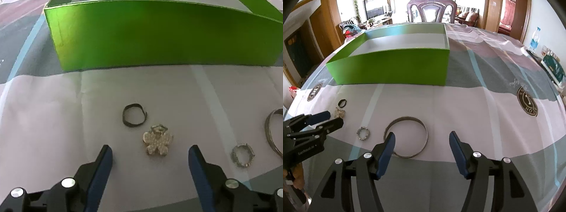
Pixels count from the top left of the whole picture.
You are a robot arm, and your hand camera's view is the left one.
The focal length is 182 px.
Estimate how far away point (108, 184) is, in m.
0.114
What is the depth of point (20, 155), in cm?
11.4
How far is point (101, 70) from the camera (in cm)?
17.5
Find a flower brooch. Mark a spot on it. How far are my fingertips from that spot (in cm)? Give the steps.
Where the fingertips would meet: pixel (149, 149), depth ≈ 13.1 cm
Flower brooch: pixel (157, 143), depth ≈ 13.1 cm
Ahead = object depth - fingertip depth = 13.1 - 13.1 = 0.0 cm
Right of the fingertips ≈ 0.6 cm
Down from the fingertips ≈ -0.5 cm
Straight-line distance = sqrt(ahead^2 + right^2 + down^2) = sqrt(0.0^2 + 0.6^2 + (-0.5)^2) = 0.8 cm
